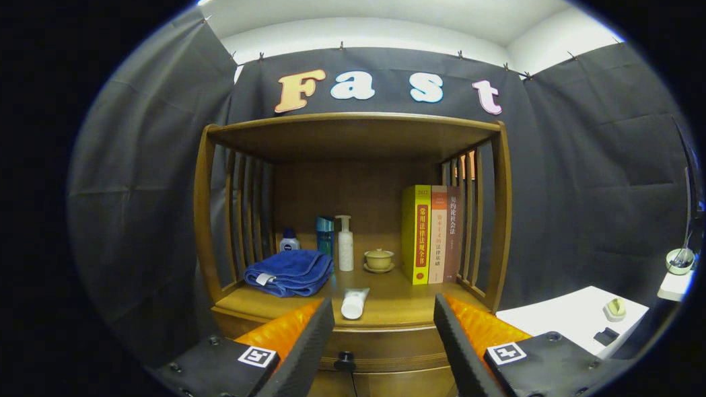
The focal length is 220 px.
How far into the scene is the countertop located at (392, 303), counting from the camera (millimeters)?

about 405 mm

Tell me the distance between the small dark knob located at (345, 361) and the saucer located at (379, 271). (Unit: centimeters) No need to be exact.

about 32 cm

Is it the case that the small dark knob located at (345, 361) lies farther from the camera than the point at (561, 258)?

no

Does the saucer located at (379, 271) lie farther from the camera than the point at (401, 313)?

yes

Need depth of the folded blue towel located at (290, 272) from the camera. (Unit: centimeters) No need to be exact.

about 47 cm

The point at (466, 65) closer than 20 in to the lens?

no

